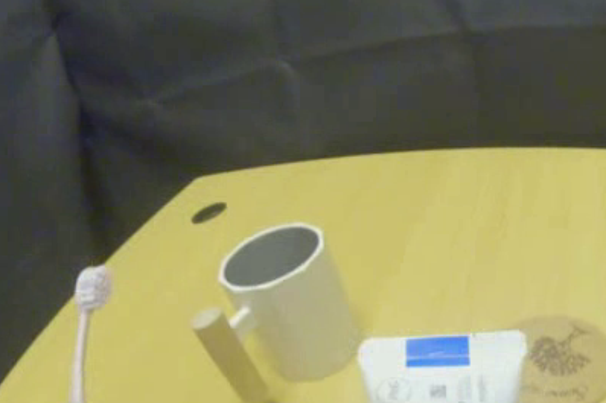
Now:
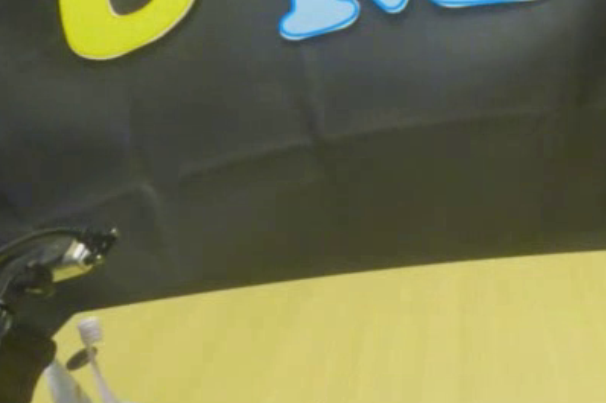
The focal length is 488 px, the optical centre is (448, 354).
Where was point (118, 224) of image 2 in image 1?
[249, 96]
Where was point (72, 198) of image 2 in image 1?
[199, 74]
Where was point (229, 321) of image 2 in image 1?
[369, 185]
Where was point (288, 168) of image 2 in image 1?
[436, 51]
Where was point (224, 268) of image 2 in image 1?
[359, 143]
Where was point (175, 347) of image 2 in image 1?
[313, 206]
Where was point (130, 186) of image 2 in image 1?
[265, 62]
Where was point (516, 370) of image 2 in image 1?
out of view
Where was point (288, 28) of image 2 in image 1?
out of view
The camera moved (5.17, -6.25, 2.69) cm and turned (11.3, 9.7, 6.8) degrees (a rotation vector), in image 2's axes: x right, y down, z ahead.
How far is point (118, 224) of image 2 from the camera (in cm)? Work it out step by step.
Same point in image 1: (249, 96)
Lens distortion: too large to triangulate
Estimated depth ≈ 66.1 cm
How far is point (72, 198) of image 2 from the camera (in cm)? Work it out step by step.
Same point in image 1: (199, 74)
Lens distortion: too large to triangulate
Estimated depth ≈ 62.3 cm
